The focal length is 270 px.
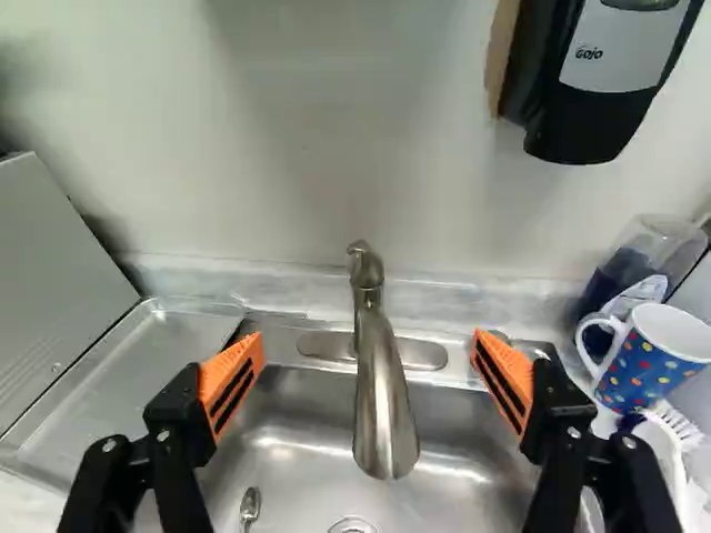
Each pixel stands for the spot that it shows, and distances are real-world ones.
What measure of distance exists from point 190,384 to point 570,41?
34.1cm

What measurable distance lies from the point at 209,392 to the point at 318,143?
33.7cm

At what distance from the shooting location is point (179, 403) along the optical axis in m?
0.11

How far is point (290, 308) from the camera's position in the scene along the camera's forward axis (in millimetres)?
537

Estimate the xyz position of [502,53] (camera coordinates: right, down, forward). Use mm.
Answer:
(145, -239, 275)

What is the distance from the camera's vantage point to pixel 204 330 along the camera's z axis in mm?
506

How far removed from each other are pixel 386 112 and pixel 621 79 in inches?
8.79

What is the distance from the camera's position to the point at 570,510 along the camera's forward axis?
0.08 m

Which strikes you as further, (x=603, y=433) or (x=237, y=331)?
(x=237, y=331)

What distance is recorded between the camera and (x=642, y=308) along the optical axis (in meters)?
0.33

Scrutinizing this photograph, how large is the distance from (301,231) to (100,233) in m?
0.43

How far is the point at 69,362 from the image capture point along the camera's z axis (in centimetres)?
42.0

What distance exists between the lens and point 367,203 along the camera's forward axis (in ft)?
1.34

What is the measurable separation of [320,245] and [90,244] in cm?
38.6

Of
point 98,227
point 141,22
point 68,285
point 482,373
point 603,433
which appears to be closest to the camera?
point 482,373

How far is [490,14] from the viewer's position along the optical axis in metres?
0.26

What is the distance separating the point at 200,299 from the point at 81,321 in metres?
0.18

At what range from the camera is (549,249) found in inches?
16.14

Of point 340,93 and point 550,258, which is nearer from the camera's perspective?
point 340,93

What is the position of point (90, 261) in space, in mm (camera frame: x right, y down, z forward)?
(-468, -30, 442)

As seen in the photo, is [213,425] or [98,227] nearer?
[213,425]

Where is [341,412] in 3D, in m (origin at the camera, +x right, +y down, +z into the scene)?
(-0.045, 0.249, 0.494)

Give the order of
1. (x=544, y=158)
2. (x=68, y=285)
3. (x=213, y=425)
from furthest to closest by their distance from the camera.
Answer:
(x=68, y=285), (x=544, y=158), (x=213, y=425)
